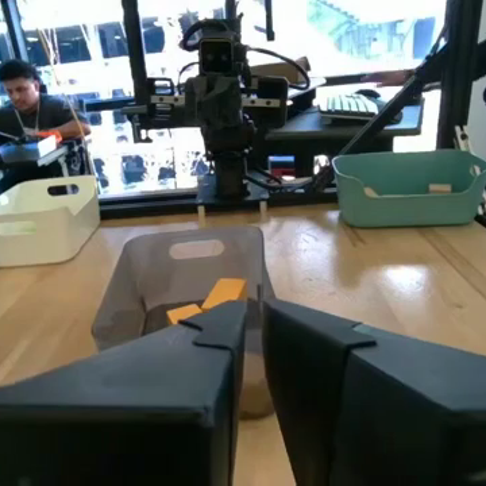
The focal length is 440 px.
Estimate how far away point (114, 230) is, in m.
0.738
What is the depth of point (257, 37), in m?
1.108
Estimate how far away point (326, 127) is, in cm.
106.6
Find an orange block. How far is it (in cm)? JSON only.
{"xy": [228, 290], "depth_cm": 43.5}
